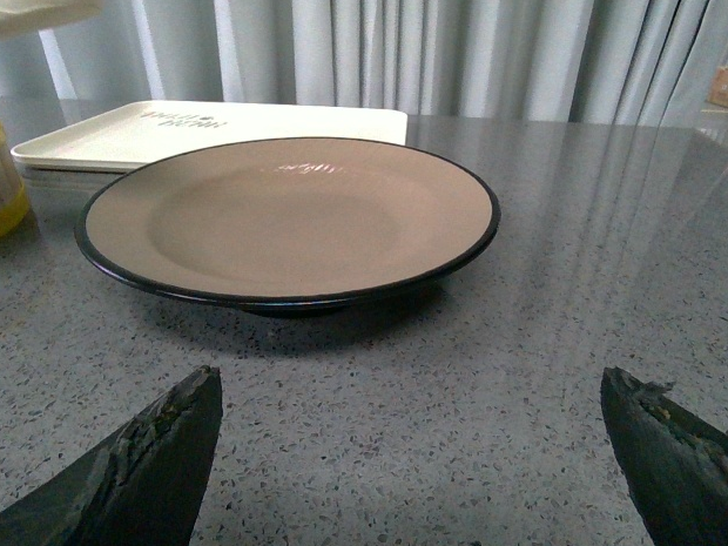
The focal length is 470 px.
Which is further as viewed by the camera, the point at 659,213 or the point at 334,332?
the point at 659,213

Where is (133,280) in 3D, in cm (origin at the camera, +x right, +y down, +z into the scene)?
(-8.9, 0.3, 18.0)

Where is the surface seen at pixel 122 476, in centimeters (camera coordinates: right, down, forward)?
(-3.5, 2.9, 6.7)

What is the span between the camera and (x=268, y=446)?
17.1 cm

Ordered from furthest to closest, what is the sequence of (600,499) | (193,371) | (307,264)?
(307,264) > (193,371) > (600,499)

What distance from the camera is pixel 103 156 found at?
482 mm

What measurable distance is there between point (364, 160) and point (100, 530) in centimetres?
29.7

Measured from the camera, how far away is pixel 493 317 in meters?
0.245

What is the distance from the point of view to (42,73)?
75.4cm

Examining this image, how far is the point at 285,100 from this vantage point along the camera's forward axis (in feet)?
2.362

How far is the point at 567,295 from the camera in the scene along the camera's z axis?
0.265 metres

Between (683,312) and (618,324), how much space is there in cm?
4.4

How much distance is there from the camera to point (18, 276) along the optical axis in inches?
10.77

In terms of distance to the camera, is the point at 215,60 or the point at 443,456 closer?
the point at 443,456

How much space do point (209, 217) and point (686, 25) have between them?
630 millimetres

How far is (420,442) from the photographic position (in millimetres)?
174

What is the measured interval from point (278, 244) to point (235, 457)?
138 millimetres

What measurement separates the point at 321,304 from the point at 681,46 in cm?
65.8

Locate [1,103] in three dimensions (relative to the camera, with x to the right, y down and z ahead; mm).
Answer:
(-569, -266, 729)

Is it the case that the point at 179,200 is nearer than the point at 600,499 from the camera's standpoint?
No

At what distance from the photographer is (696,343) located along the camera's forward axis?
0.229m

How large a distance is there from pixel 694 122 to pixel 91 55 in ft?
2.912

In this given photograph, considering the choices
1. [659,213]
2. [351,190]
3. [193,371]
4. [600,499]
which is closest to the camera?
[600,499]
